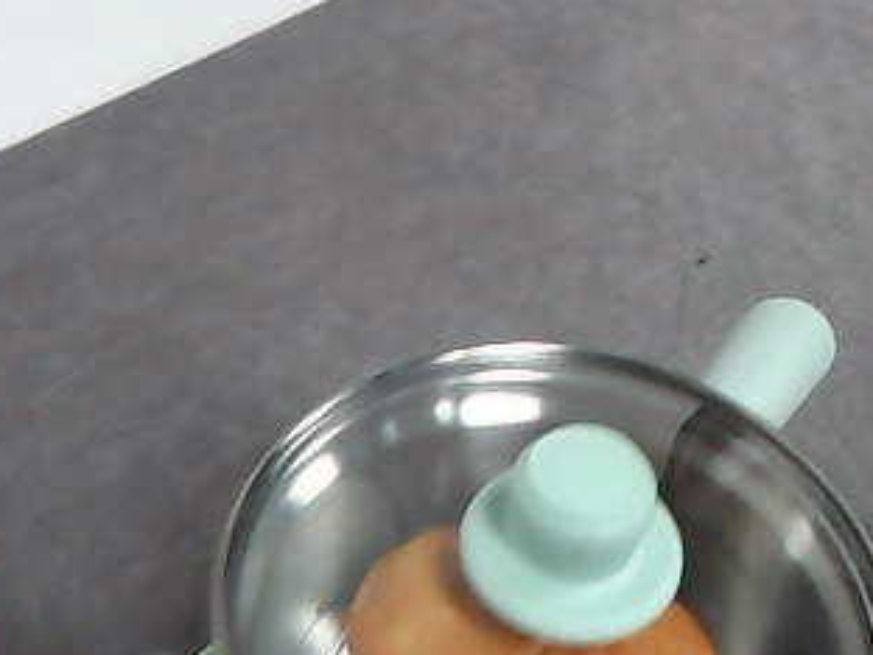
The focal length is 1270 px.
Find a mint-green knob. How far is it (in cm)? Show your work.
Pixel: (569, 538)
Endpoints: (501, 617), (652, 475)
Size in pixels = √((652 - 501)² + (617 - 475)²) = 207 px
True size ≈ 4.5 cm
Distance from the camera = focal length · true size / size in pixels = 1270 · 4.5 / 207 = 27.6 cm
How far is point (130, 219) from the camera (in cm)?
59.7
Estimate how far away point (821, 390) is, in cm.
55.3
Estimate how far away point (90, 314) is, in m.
0.550
